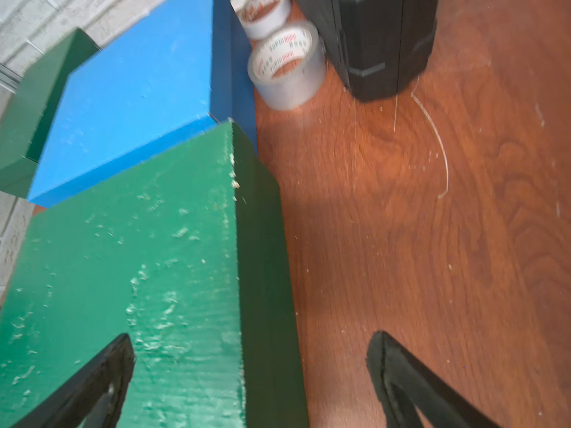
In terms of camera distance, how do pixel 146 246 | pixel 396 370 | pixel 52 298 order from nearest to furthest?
pixel 396 370, pixel 146 246, pixel 52 298

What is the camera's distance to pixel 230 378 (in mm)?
137

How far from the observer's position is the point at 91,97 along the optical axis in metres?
0.31

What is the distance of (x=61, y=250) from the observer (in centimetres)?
23.1

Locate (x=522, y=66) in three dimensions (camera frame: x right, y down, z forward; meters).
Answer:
(0.216, -0.127, 0.250)

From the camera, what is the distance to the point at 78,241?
0.23 metres

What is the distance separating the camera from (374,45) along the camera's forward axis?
213mm

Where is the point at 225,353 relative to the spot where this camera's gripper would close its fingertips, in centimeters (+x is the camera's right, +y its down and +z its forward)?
(-2.6, 2.9, 4.7)

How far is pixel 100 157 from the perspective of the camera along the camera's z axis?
25.3cm

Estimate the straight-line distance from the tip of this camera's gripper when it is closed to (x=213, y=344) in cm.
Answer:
6.6

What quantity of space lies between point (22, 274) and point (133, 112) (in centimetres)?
22.1

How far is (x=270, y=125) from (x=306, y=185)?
10.6 centimetres

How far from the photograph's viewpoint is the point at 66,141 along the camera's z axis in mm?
301

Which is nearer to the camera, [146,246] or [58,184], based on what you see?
[146,246]

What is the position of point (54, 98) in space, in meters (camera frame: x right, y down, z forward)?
(-0.467, -0.219, 0.427)

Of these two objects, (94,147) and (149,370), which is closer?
(149,370)

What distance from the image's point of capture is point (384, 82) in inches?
9.92

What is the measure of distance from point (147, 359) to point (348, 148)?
26.3 cm

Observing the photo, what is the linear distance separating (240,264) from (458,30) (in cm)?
32.9

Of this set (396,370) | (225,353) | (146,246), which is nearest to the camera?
(396,370)

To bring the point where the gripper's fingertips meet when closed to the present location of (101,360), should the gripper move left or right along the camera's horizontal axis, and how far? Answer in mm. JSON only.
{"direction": "left", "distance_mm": 48}

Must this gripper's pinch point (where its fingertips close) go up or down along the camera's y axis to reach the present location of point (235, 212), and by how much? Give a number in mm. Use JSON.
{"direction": "up", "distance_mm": 51}

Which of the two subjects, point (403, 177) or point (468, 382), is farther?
point (403, 177)

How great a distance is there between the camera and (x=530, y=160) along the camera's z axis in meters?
0.22

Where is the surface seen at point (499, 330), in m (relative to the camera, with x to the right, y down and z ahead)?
(0.152, 0.078, 0.196)

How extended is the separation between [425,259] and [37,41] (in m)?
0.92

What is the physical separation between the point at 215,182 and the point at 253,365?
121 mm
